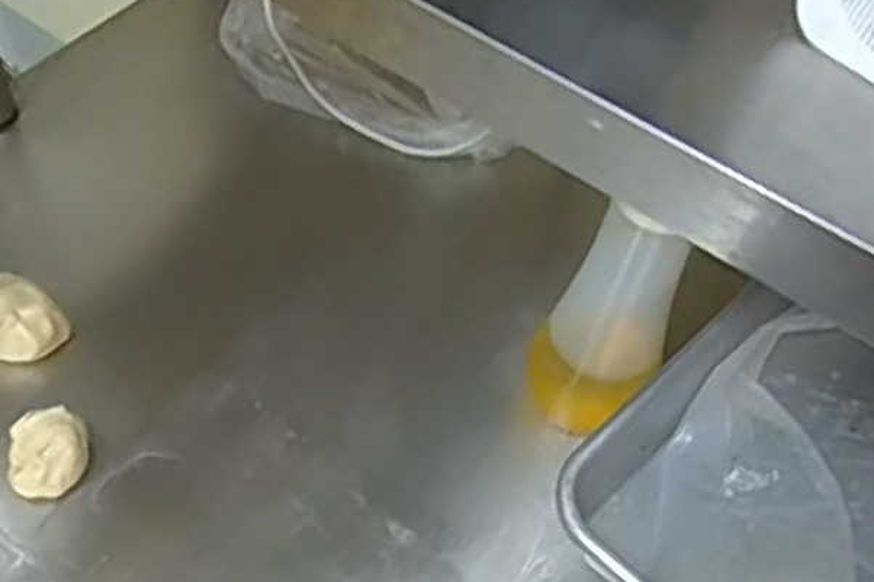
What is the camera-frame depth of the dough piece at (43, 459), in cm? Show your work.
Opposite edges: (51, 406), (50, 503)
True size across the view ≈ 5.6 cm
Size in the image = √((51 - 50)² + (503 - 406)²) = 97 px
Focal length ≈ 1050 px
Distance = focal length · true size / size in the image = 1050 · 5.6 / 97 = 60.6 cm
